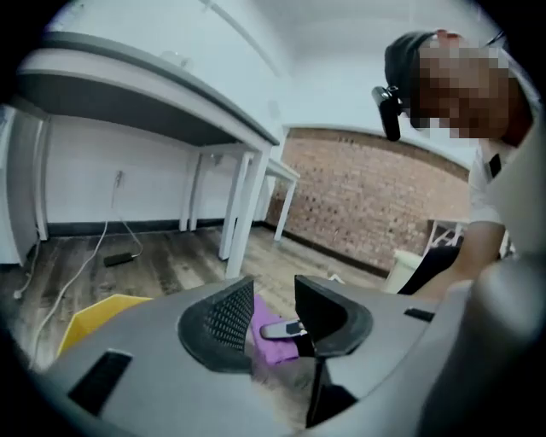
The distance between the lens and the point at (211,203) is 120 cm.
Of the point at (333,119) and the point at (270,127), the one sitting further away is the point at (270,127).
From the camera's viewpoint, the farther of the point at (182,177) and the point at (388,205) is the point at (388,205).
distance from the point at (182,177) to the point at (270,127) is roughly 120 cm
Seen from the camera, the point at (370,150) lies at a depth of 111 cm.
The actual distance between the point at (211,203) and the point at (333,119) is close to 163 cm.
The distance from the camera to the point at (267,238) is 145 cm.
